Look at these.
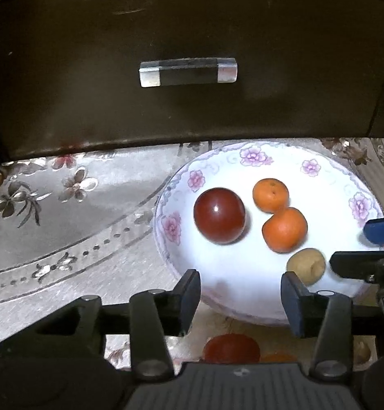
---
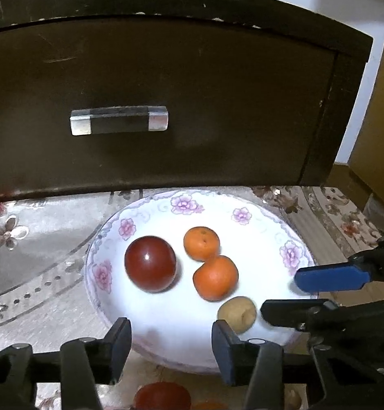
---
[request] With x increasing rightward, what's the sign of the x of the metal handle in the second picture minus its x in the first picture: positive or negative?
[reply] negative
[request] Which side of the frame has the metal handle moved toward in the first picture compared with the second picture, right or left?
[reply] right
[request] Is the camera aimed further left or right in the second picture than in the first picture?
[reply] right
